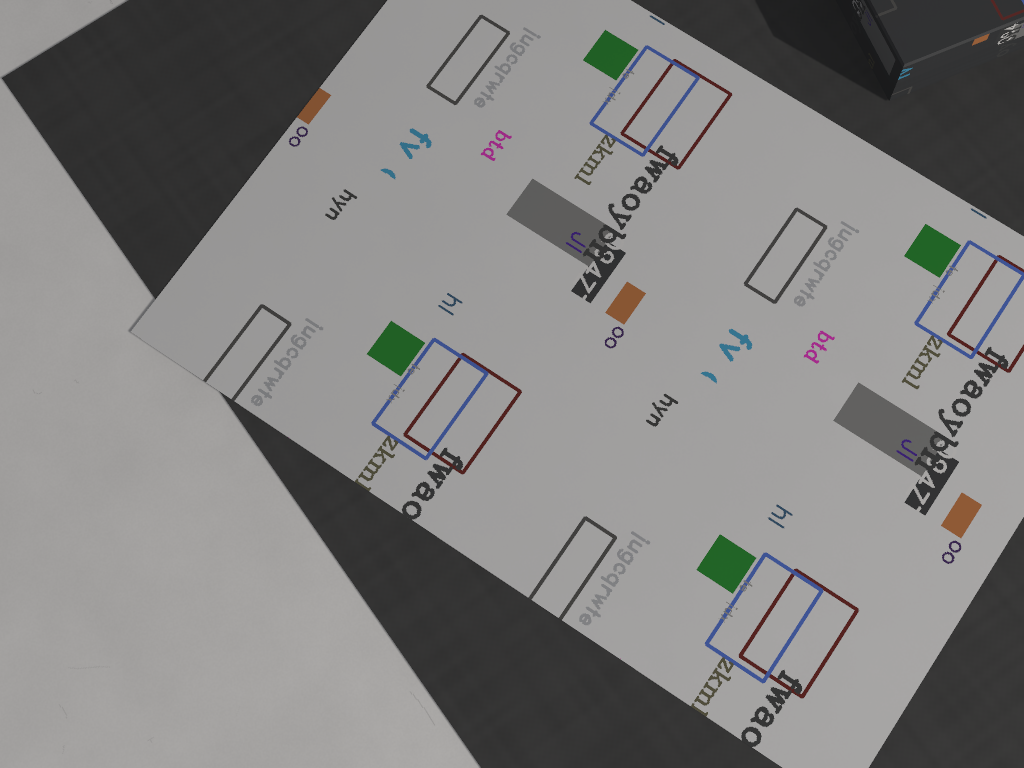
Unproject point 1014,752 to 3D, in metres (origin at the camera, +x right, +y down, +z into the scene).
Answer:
(0.168, 0.123, 0.663)

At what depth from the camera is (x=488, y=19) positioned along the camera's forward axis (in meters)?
0.743

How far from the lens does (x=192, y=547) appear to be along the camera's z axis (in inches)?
26.95

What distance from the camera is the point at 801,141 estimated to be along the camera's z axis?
72.8 cm

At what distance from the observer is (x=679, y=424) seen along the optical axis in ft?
2.285

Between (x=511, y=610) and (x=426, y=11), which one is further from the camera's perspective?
(x=426, y=11)

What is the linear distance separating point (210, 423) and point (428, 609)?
0.335 feet

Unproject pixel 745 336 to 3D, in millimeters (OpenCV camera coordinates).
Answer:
(83, -17, 706)

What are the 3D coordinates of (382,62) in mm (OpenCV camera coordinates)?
(-48, -120, 738)

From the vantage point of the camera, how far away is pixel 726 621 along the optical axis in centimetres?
67.6

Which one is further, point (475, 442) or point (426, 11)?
point (426, 11)

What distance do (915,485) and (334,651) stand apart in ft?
0.685

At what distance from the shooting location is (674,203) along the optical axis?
72.1 centimetres

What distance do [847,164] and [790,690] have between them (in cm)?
19.4

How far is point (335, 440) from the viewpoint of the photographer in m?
0.695

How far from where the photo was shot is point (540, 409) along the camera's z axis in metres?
0.698

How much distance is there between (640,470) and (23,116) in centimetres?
26.3

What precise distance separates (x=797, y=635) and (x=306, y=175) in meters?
0.241

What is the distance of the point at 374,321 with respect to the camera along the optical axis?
708 mm

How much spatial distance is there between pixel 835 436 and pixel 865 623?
0.218 ft
